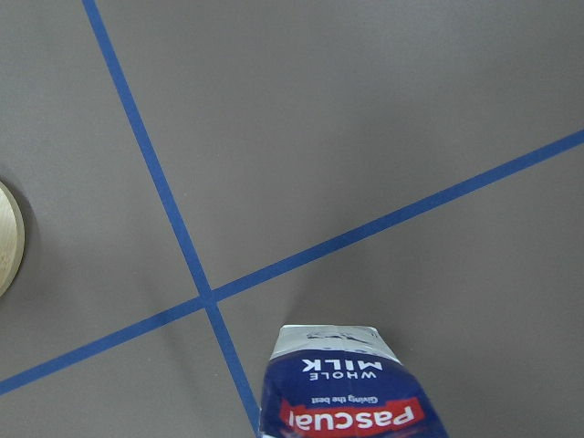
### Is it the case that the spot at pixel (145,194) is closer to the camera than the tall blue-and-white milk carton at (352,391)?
No.

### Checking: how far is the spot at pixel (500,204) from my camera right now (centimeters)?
33.0 cm.

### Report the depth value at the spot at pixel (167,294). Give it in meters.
0.334 m.

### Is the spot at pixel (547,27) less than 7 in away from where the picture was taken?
No.

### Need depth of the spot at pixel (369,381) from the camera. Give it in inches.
7.4 in.

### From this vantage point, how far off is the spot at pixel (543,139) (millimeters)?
333 mm.

